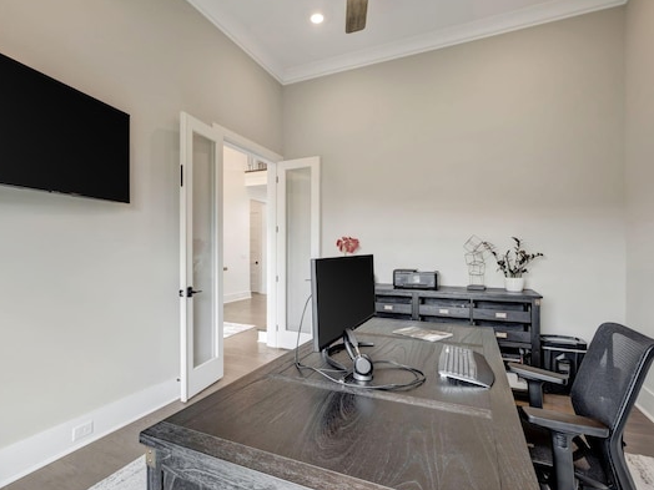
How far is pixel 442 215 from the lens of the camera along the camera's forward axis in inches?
153

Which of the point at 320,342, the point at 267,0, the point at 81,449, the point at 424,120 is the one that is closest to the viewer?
the point at 320,342

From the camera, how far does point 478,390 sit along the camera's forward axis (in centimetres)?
126

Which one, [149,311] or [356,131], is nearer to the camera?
[149,311]

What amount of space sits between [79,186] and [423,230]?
3.19 metres

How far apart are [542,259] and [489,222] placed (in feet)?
1.91

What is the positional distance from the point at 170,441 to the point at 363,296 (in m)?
1.02

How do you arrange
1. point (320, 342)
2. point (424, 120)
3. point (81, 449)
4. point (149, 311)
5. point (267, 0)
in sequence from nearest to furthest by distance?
point (320, 342), point (81, 449), point (149, 311), point (267, 0), point (424, 120)

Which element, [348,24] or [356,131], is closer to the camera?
[348,24]

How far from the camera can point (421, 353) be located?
1.70 meters

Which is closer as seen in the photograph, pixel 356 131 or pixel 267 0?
pixel 267 0

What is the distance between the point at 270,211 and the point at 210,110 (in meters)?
1.51

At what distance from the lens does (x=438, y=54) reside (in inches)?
155

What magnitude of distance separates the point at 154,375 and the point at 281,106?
3.51 meters

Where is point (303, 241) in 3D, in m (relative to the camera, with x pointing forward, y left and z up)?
(4.49, 0.31, 0.04)

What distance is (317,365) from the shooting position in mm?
1476

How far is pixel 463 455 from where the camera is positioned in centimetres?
86

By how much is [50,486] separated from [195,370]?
3.87ft

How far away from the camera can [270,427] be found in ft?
3.15

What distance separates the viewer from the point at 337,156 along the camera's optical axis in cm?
436

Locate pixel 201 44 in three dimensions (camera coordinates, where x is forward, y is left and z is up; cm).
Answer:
(315, 114, 181)

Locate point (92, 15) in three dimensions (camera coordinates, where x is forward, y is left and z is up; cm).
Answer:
(220, 151, 148)

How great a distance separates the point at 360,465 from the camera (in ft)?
2.62
